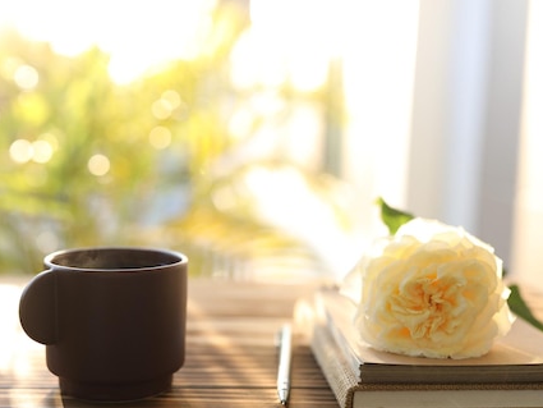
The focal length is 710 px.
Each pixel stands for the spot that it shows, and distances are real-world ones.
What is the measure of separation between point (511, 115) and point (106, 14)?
133 cm

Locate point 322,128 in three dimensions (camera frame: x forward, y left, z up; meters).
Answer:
(2.67, -0.19, 0.28)

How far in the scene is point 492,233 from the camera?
1.40 meters

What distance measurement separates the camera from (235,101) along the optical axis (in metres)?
2.24

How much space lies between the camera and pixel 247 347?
64 centimetres

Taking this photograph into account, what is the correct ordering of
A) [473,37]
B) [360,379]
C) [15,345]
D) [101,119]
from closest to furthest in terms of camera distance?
[360,379], [15,345], [473,37], [101,119]

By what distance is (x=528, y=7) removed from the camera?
1.28 meters

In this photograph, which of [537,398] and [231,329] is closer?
[537,398]

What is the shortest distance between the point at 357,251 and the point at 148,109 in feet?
2.58

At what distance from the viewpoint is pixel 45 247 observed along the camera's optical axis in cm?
212

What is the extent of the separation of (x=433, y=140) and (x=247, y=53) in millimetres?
917

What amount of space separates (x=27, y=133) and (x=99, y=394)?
1.70 meters

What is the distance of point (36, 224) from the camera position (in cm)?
213

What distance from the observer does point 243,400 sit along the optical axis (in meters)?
0.51

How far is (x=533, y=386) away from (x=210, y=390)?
23 cm

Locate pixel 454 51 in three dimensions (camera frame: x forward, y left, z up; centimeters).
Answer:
(163, -42, 35)

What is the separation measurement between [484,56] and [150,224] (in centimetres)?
131

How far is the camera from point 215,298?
2.75 feet

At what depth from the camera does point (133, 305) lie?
0.48 meters

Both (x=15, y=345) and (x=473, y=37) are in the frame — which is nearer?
(x=15, y=345)

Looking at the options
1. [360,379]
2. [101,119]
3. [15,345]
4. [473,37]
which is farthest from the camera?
[101,119]

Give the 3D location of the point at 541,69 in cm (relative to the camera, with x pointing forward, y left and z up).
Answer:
(121, -46, 23)

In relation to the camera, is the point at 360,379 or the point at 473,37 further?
the point at 473,37
